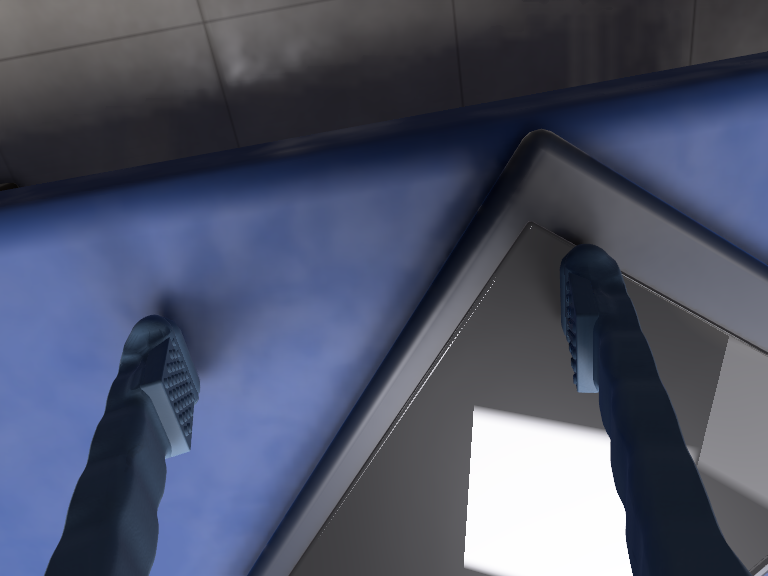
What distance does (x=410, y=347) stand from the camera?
179 mm

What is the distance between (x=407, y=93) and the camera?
890 millimetres

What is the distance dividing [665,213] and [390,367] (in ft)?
0.338

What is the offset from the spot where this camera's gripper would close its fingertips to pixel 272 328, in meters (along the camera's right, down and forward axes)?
(-0.036, 0.003, 0.009)

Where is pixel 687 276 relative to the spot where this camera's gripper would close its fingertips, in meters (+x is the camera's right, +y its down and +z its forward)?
(0.106, -0.015, -0.003)

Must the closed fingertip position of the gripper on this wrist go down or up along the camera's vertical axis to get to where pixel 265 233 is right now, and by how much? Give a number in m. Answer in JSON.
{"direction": "up", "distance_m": 0.029}

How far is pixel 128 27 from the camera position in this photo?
32.39 inches

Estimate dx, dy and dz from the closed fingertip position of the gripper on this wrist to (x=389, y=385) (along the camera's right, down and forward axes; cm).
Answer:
(0.6, 2.4, 0.8)

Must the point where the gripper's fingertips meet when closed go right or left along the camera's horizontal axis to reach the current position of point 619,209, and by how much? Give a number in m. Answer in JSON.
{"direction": "right", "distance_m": 0.078}

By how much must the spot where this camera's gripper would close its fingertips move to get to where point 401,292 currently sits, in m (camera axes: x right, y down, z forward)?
(0.010, -0.010, 0.006)

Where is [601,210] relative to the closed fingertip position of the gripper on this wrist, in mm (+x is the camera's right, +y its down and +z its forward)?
(72, -35, -15)

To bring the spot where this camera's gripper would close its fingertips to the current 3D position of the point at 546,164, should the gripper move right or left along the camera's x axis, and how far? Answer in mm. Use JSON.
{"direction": "right", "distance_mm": 53}

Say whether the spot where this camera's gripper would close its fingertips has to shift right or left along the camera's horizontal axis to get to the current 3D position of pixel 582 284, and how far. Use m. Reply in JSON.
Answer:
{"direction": "right", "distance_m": 0.061}

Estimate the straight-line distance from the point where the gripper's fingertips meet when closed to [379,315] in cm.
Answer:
1.0

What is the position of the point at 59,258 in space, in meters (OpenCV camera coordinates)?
(-0.106, -0.010, 0.169)

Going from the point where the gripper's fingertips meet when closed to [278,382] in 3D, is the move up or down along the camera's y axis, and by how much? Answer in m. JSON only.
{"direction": "down", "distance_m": 0.025}

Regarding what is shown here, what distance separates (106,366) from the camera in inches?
7.39

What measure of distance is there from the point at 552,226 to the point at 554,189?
0.47 inches

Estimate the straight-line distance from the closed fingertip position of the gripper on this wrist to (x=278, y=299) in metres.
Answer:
0.034
